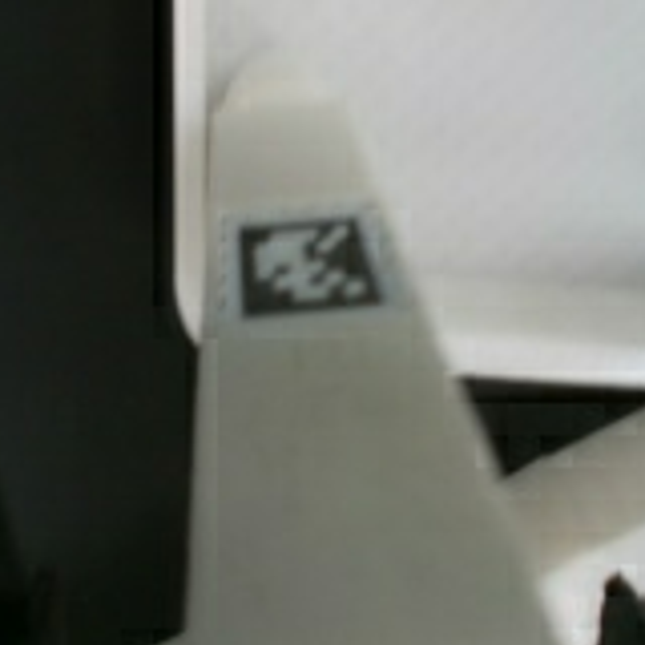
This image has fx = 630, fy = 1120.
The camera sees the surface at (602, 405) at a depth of 8.4 in.
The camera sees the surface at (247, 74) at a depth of 6.9 in.
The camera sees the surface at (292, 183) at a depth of 4.8 in.
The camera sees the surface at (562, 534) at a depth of 7.6 in.
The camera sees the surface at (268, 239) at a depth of 4.2 in.
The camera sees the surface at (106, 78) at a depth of 6.9 in.
